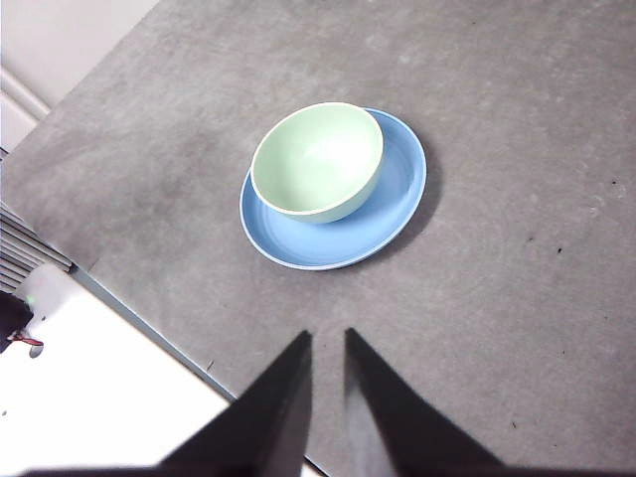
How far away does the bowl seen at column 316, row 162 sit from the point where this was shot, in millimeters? About 489 mm
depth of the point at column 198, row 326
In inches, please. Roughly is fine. About 18 in
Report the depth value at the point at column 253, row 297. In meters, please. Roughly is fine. About 0.45 m
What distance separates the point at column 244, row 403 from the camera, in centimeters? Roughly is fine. About 8 cm
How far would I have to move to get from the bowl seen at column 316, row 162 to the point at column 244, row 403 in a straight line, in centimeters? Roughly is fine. About 42 cm
